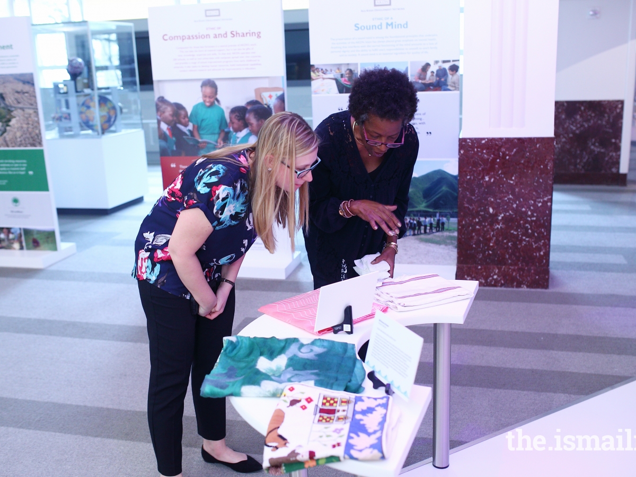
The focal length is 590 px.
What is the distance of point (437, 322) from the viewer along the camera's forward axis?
6.02 feet

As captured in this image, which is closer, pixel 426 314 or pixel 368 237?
pixel 426 314

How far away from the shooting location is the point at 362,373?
4.86ft

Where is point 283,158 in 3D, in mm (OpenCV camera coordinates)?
(-99, -233, 1697)

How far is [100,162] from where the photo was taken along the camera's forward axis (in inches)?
253

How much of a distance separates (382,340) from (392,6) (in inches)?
124

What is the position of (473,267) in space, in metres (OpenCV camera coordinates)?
(1.12, 0.21, 4.22)

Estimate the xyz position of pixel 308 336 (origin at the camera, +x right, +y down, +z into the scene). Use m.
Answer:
(-0.03, 0.28, 1.69)

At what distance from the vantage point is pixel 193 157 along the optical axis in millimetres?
4520

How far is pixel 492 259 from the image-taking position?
13.7 feet

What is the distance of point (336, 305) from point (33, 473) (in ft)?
5.08

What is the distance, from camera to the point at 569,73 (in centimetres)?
754

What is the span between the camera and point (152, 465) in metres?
2.37

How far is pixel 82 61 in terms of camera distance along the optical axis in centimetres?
624

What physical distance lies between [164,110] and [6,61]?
1396mm

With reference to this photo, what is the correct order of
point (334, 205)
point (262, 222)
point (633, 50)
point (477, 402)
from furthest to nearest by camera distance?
point (633, 50) > point (477, 402) > point (334, 205) > point (262, 222)

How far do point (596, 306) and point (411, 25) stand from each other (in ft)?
7.37

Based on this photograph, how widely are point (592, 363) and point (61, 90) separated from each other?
5814 millimetres

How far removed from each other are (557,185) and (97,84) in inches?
230

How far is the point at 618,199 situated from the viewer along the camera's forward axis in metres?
6.84

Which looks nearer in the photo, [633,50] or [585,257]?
[585,257]

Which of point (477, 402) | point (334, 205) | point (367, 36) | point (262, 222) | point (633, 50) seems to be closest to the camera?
point (262, 222)

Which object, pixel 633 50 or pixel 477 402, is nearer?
pixel 477 402
